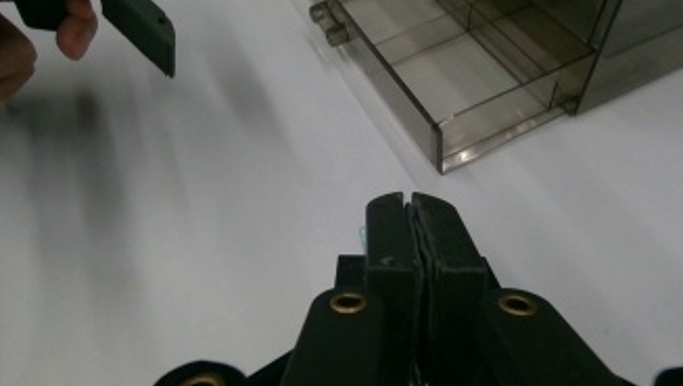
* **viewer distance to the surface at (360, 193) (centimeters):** 21.1
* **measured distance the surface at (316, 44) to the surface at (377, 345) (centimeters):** 24.6
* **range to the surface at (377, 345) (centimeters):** 6.0
